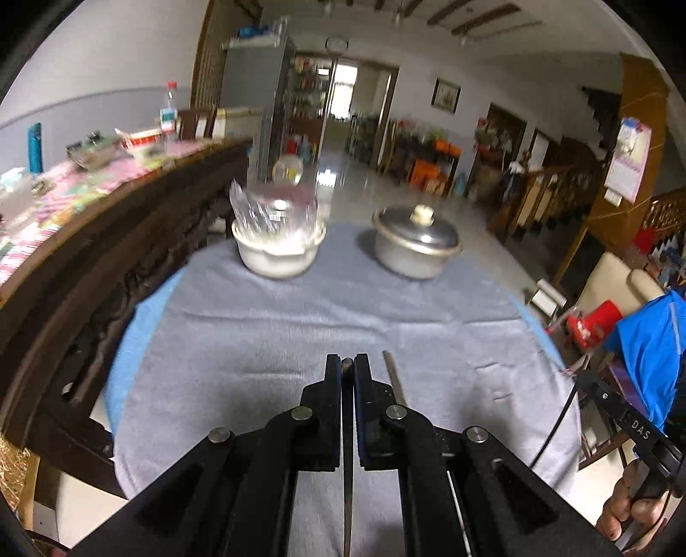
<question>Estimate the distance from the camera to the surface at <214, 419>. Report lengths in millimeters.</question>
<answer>~265 mm</answer>
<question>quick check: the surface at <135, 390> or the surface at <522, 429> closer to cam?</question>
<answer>the surface at <135, 390></answer>
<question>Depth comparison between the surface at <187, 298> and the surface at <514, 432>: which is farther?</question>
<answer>the surface at <187, 298></answer>
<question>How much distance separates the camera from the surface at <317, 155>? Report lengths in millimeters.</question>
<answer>~3970 mm</answer>
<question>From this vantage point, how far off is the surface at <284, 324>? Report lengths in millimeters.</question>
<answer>~410 mm</answer>
